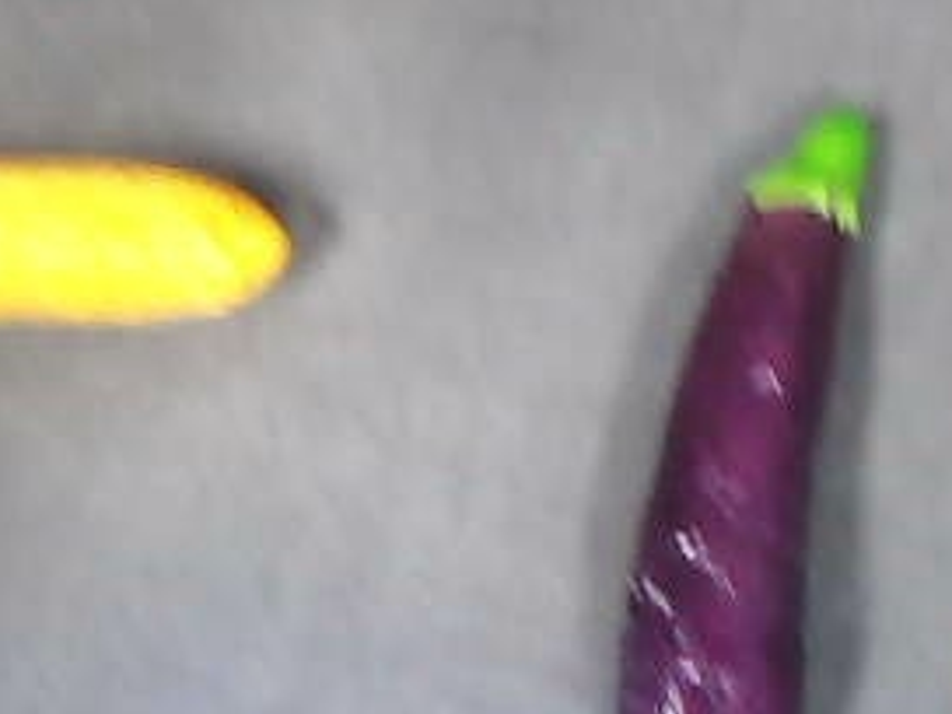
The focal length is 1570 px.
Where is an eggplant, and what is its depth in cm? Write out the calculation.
Pixel: (715, 610)
Edges: (664, 459), (810, 478)
Apparent size = √((810 − 664)² + (478 − 459)²) = 147 px
Actual size ≈ 3.1 cm
Distance from the camera = focal length × actual size ÷ apparent size = 1570 × 3.1 ÷ 147 = 33.1 cm
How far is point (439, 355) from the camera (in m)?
0.404
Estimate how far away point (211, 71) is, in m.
0.438
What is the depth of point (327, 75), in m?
0.428
